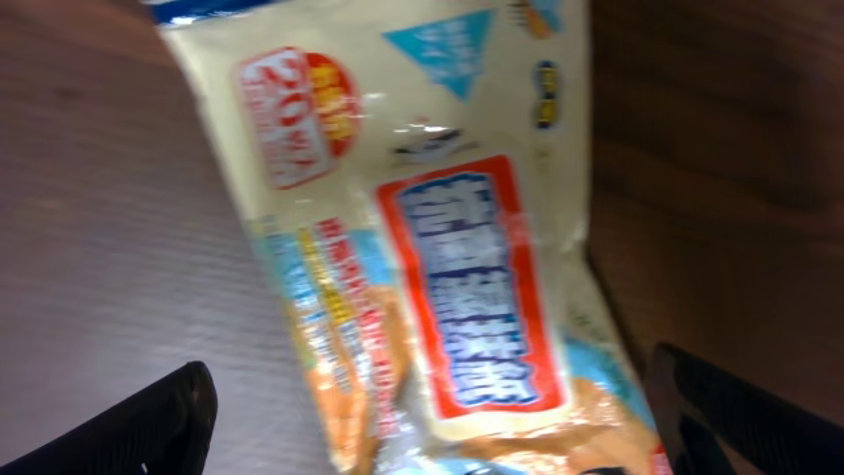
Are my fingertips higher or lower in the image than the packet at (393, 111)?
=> In the image, the fingertips appear lower than the packet at (393, 111).
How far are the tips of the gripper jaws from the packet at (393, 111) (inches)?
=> Around 3.3 in to the packet at (393, 111).
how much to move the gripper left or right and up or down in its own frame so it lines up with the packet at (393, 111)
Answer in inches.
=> Go 0.3 in to the left and 2.0 in up.
